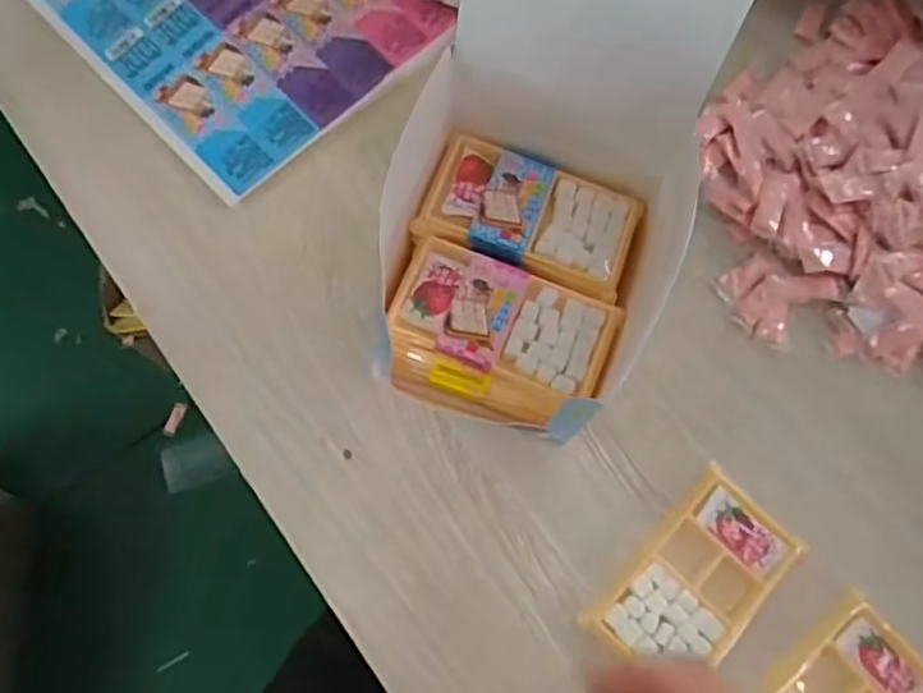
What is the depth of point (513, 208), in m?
0.451
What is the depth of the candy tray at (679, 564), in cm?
44.7
